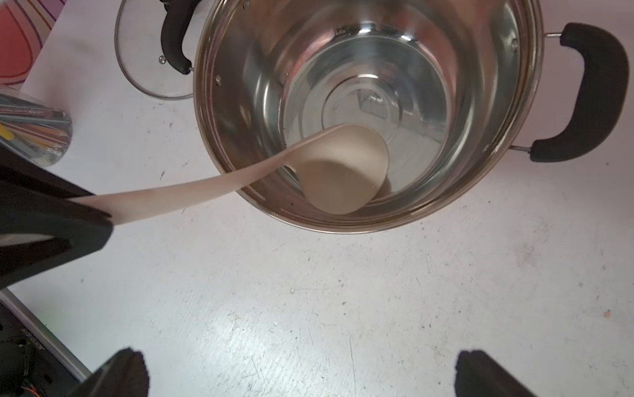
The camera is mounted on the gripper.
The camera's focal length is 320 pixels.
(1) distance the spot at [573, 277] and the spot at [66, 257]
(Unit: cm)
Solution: 36.7 centimetres
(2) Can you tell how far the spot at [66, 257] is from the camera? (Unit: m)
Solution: 0.134 metres
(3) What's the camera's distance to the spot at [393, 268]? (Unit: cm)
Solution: 32.7 centimetres
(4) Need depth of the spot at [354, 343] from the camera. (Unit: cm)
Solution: 32.7 centimetres
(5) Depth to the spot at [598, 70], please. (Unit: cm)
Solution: 19.7 centimetres
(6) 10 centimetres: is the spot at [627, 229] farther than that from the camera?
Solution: yes
